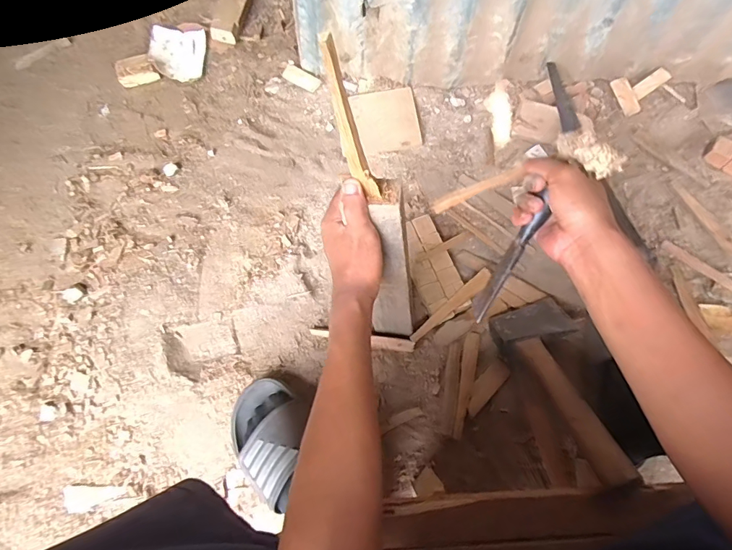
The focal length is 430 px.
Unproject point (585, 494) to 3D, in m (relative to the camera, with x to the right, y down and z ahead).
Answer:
(0.223, 0.223, 0.440)

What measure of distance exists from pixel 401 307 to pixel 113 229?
1.588 feet

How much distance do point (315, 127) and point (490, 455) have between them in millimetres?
596

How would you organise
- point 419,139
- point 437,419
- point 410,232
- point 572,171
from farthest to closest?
point 419,139
point 410,232
point 437,419
point 572,171

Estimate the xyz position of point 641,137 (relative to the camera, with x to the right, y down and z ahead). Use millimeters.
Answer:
(488, -243, 768)

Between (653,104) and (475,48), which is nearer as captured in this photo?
(475,48)

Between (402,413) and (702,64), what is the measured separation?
0.78 m

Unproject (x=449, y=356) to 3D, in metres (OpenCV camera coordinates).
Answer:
(0.119, 0.116, 0.618)

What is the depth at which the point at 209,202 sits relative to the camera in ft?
2.32

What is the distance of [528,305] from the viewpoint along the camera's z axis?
64.9 cm

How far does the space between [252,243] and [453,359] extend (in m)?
0.36

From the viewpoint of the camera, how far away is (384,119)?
76.2 centimetres

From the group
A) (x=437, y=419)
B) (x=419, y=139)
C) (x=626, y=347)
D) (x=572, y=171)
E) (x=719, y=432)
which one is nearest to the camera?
(x=719, y=432)

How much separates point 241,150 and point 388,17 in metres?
0.32

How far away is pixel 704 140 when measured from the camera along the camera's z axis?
2.459 ft

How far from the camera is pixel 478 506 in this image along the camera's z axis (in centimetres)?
42.6

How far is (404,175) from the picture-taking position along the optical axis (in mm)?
737

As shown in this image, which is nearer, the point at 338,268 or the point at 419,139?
the point at 338,268

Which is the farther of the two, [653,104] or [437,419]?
[653,104]

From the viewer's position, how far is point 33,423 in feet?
2.00

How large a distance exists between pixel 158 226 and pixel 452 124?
0.53 metres

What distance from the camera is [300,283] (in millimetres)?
660

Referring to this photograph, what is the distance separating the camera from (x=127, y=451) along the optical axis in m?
0.60
